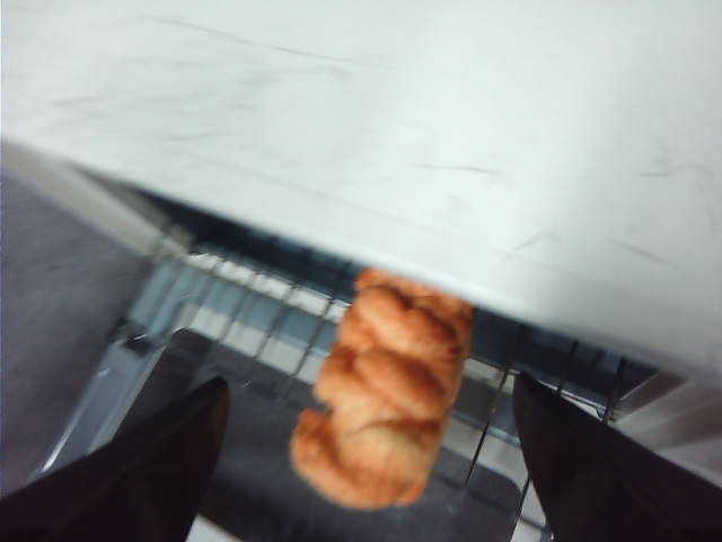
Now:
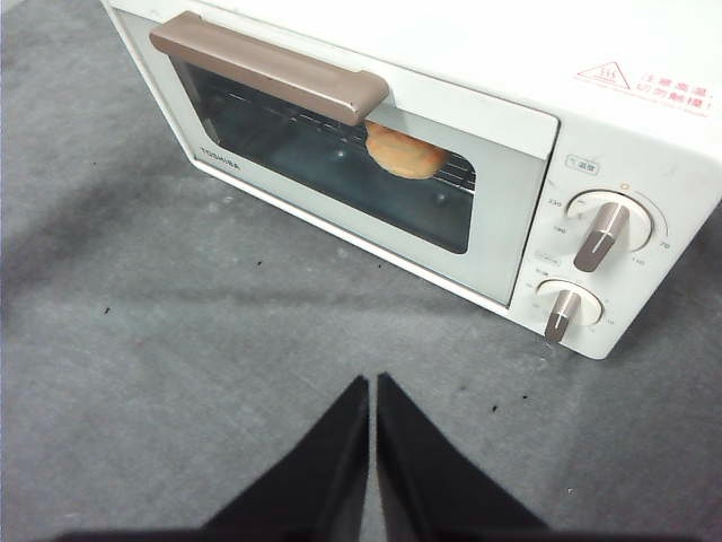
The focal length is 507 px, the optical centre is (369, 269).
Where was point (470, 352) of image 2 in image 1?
hidden
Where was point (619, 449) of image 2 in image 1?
out of view
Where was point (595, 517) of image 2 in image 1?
out of view
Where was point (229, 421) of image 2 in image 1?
out of view
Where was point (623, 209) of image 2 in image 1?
out of view
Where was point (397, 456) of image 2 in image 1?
on the gripper
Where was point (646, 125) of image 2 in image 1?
out of view
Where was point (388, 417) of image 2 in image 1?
on the gripper
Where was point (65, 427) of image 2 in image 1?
out of view
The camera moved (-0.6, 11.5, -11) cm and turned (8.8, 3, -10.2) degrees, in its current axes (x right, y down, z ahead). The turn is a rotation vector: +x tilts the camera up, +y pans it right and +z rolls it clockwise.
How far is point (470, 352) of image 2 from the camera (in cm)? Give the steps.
Same point in image 1: hidden, so can't triangulate
Depth by eye ≈ 36.0 cm
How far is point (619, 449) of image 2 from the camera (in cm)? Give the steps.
Same point in image 1: out of view, so can't triangulate
Depth by eye ≈ 31.8 cm
